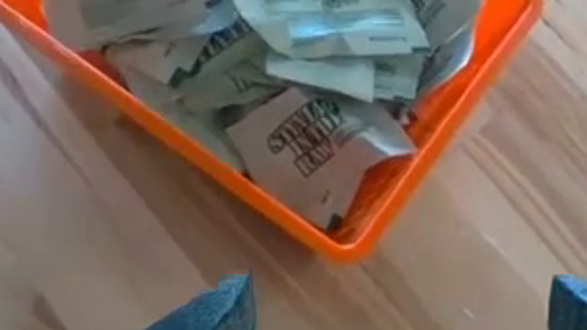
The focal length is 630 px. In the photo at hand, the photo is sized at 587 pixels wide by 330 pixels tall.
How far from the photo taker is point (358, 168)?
0.196 meters

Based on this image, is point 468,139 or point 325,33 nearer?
point 325,33

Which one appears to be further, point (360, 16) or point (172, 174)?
point (172, 174)

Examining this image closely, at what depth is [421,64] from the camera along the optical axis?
0.204 meters

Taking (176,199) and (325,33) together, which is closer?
(325,33)

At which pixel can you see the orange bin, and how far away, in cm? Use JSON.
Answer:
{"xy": [443, 72], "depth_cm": 20.1}

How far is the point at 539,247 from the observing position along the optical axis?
0.739ft

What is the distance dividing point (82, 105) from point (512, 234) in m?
0.166

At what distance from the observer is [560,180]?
0.236 m

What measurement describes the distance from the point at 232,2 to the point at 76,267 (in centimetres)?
10.2

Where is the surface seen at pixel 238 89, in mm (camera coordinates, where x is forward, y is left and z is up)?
(212, 18, 25)

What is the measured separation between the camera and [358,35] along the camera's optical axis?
0.202m

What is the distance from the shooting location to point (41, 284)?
214 millimetres

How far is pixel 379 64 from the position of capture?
0.667 ft

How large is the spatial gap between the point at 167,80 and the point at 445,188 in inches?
4.21

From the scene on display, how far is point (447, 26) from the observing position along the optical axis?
20.0cm

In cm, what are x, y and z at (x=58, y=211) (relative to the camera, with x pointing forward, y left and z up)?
(22.4, 8.0, -1.6)

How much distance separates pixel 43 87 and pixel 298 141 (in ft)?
0.337
